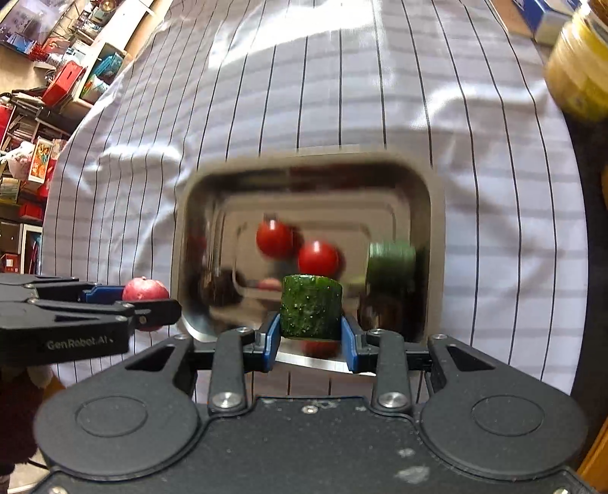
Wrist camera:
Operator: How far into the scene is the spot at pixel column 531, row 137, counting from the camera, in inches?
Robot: Roughly 7.7 in.
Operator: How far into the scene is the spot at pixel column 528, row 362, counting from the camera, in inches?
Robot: Roughly 7.3 in.
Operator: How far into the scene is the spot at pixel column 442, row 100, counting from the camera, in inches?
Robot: Roughly 8.8 in.
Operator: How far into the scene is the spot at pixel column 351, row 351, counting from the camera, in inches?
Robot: Roughly 3.8 in.
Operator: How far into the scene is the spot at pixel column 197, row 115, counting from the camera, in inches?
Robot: Roughly 12.6 in.
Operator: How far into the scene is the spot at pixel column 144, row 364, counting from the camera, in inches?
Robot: Roughly 2.7 in.
